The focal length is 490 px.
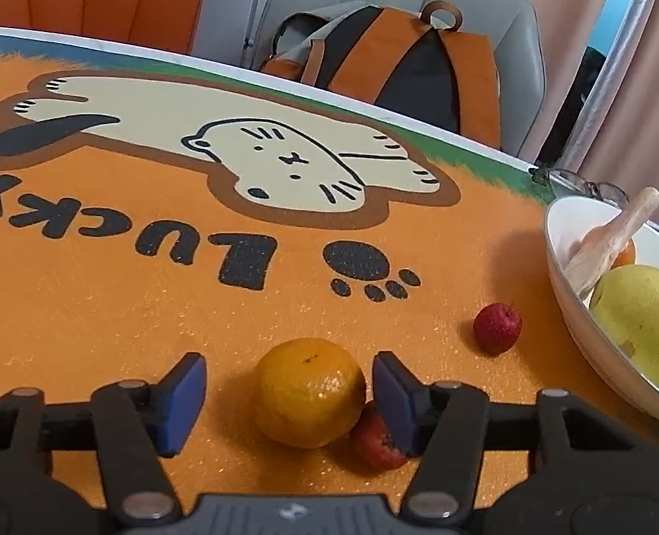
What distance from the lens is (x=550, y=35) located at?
1277 mm

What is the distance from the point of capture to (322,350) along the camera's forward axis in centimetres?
15.2

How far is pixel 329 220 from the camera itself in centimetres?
27.8

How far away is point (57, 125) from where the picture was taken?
0.274 m

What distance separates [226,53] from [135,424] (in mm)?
1010

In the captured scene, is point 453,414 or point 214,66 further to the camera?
point 214,66

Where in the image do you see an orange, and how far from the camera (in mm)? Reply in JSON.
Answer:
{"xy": [311, 392], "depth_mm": 142}

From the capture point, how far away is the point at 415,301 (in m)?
0.247

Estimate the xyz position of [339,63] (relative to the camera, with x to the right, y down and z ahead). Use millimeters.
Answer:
(17, -278, 624)

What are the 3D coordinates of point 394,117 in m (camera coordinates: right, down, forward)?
(0.062, -0.139, 0.437)

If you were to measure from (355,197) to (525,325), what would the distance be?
0.429 feet

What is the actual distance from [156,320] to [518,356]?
0.177 metres

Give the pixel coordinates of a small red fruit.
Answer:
(378, 441)

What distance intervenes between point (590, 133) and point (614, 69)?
24.0 cm

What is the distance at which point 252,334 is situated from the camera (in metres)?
0.200

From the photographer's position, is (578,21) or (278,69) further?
(578,21)

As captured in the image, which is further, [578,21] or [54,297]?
[578,21]

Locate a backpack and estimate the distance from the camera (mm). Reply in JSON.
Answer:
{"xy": [401, 60], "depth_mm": 641}

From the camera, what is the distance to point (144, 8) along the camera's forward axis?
2.542 ft

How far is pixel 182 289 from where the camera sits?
206mm
